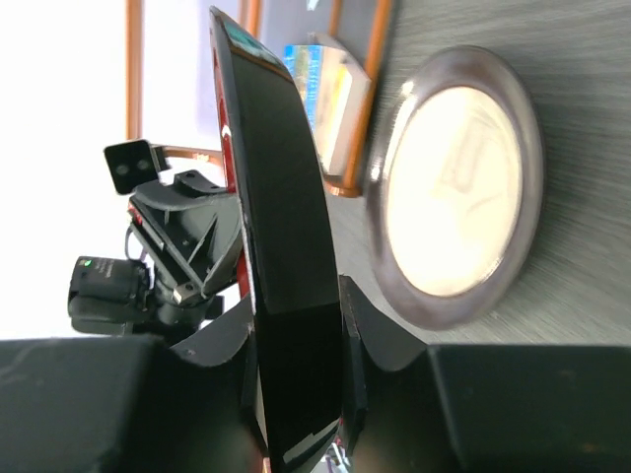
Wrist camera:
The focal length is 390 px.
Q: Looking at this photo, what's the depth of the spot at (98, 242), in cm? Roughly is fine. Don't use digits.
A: sixty-eight centimetres
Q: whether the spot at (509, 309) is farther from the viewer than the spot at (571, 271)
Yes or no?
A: yes
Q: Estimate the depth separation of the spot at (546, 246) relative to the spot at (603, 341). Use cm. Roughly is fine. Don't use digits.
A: four centimetres
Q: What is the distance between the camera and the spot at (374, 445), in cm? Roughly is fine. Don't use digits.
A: seven centimetres
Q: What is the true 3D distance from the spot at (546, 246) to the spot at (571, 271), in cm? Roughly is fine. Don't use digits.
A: two centimetres
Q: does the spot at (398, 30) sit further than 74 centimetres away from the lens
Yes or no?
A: no
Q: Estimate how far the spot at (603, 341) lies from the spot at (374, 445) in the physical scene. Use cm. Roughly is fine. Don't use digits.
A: twenty centimetres
